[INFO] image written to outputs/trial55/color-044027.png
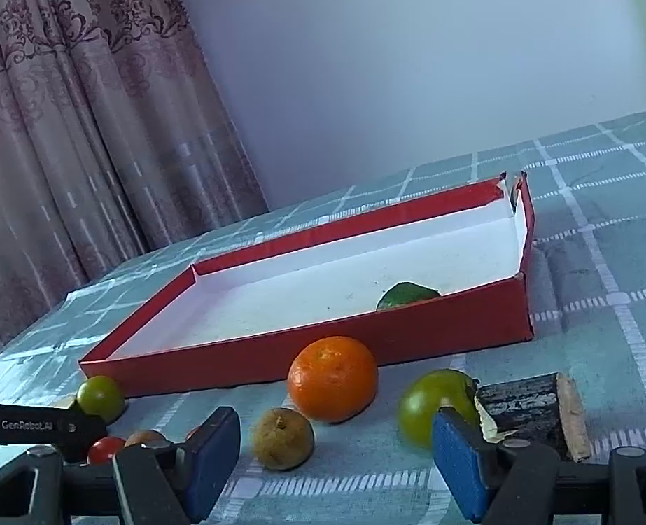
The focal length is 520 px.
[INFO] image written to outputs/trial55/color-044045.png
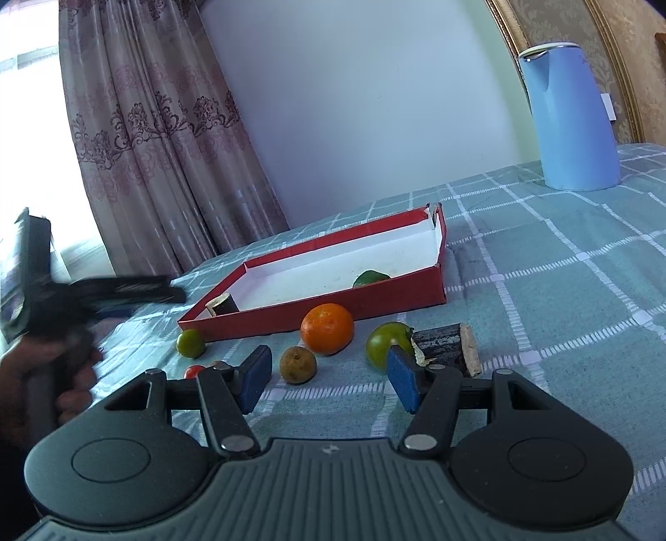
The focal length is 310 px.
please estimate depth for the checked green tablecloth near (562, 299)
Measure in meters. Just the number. 0.184
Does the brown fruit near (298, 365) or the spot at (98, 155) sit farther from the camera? spot at (98, 155)
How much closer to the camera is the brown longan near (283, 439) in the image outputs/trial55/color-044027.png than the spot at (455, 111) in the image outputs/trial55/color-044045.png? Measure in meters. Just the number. 0.727
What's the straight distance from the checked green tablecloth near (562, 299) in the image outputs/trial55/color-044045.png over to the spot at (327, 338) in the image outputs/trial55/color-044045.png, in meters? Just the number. 0.186
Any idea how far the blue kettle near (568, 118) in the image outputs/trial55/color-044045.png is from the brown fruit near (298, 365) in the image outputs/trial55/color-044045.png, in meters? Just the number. 0.483
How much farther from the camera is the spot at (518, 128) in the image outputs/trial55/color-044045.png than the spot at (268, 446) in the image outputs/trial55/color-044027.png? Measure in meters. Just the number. 0.632
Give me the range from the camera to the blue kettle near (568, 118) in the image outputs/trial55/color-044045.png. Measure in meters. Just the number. 0.308
